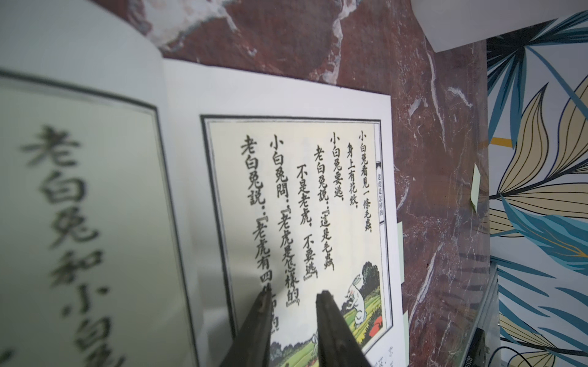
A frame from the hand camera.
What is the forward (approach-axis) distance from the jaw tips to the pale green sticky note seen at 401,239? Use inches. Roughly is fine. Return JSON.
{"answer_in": 3}
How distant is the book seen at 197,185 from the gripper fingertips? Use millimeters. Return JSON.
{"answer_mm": 64}
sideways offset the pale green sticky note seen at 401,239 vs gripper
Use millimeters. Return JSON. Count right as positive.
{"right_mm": 100}
